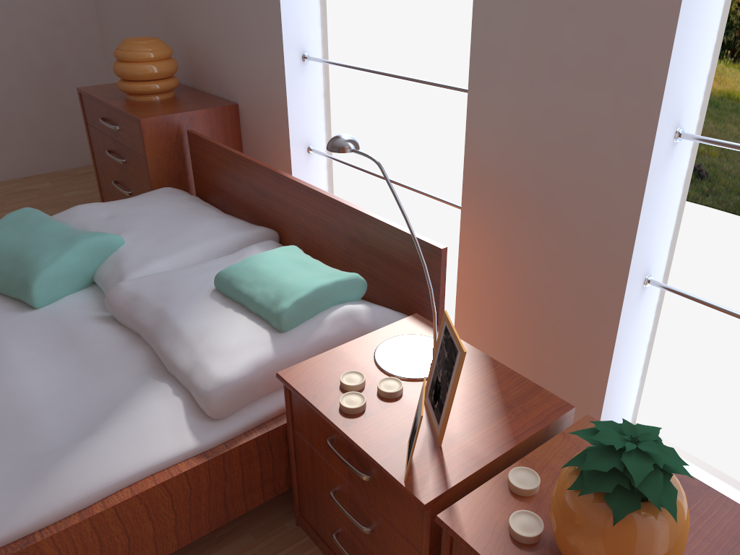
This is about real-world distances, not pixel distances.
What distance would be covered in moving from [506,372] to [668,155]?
1.84 feet

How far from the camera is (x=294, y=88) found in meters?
2.32

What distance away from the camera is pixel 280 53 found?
2263 millimetres

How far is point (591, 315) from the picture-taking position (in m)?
1.51

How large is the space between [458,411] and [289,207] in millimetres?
1043

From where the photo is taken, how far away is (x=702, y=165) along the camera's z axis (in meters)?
3.29

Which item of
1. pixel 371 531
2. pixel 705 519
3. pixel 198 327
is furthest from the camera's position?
pixel 198 327

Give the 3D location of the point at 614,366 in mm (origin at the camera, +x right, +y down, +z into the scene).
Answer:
(581, 210, 1522)

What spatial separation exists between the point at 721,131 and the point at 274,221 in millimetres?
2370

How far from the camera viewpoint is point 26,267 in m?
1.78

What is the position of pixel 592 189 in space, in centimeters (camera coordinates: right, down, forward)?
(49, -19, 141)

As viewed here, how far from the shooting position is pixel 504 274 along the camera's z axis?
1.70m

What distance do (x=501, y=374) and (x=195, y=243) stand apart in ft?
3.59

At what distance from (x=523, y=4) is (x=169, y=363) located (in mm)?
1122

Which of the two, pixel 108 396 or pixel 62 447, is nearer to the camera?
pixel 62 447

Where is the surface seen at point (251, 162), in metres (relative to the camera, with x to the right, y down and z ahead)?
(-0.39, -0.38, 2.12)

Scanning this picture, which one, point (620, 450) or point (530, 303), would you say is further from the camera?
point (530, 303)

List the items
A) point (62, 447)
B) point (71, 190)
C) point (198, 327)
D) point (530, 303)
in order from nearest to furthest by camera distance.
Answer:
point (62, 447) < point (198, 327) < point (530, 303) < point (71, 190)

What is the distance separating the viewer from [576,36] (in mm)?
1333

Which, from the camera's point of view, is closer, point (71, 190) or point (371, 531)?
point (371, 531)

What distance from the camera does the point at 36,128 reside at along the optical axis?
12.3ft

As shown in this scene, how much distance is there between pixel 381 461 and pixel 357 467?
0.37 ft

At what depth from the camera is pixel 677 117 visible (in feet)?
4.22
